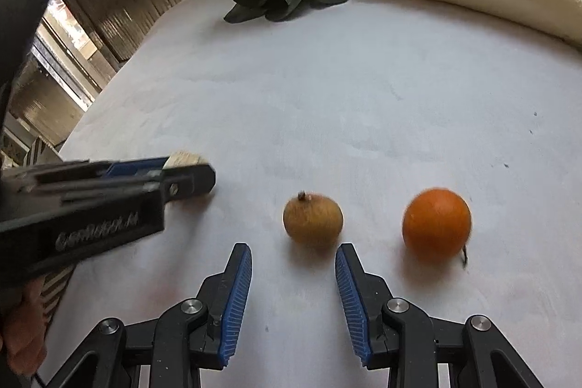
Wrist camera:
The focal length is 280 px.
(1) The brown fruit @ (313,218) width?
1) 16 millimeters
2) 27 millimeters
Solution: 2
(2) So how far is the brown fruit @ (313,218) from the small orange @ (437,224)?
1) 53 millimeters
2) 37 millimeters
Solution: 1
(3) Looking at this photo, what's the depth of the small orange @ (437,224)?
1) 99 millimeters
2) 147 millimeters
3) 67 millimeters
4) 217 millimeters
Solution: 1
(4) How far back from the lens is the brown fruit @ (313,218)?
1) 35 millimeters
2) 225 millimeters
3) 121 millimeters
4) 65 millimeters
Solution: 3
